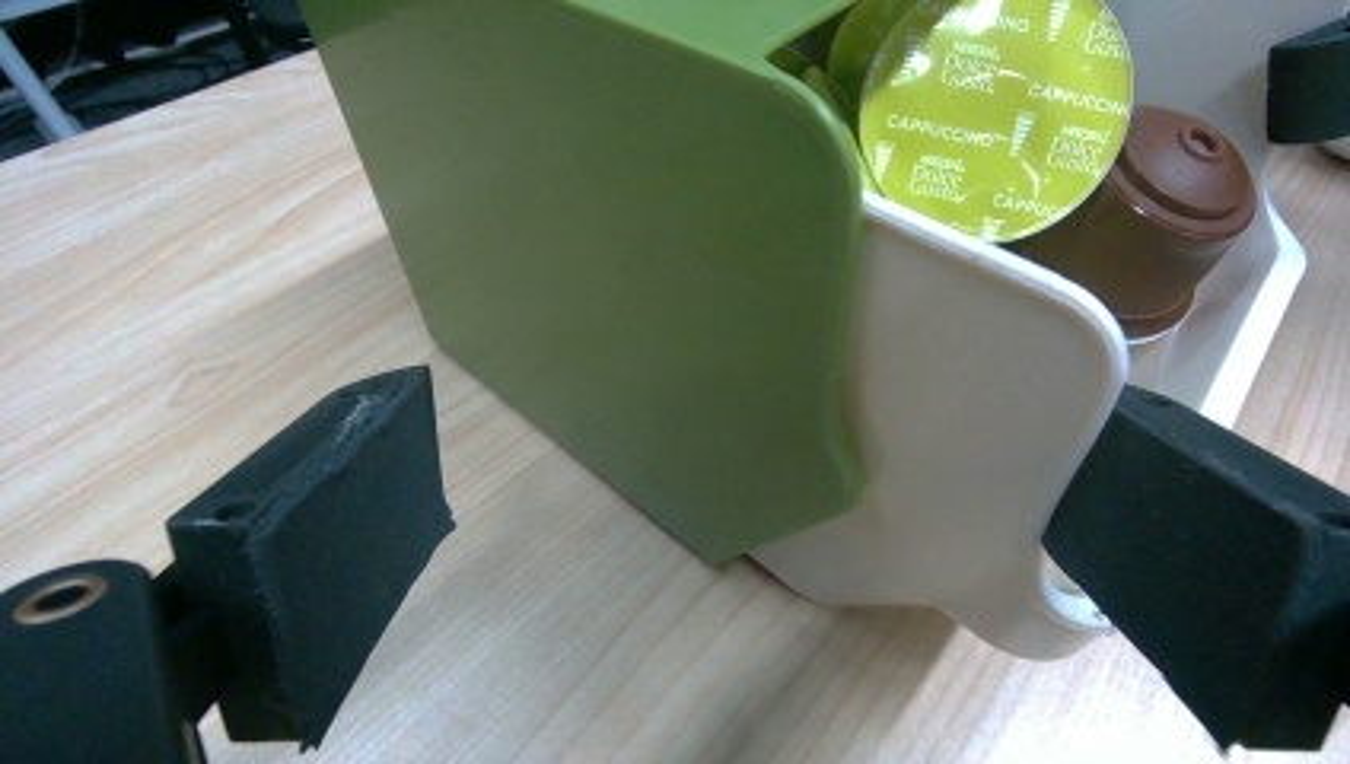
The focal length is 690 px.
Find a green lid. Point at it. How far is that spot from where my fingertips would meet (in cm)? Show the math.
Where the fingertips would meet: at (734, 428), depth ≈ 11.4 cm
Green lid: at (1001, 77), depth ≈ 13.0 cm
Ahead = object depth - fingertip depth = 13.0 - 11.4 = 1.6 cm
Right of the fingertips ≈ 5.2 cm
Down from the fingertips ≈ -6.5 cm
Total distance = √(ahead² + right² + down²) = √(1.6² + 5.2² + (-6.5)²) = 8.5 cm
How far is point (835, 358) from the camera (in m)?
0.096
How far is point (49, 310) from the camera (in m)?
0.239
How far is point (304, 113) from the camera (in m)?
0.324
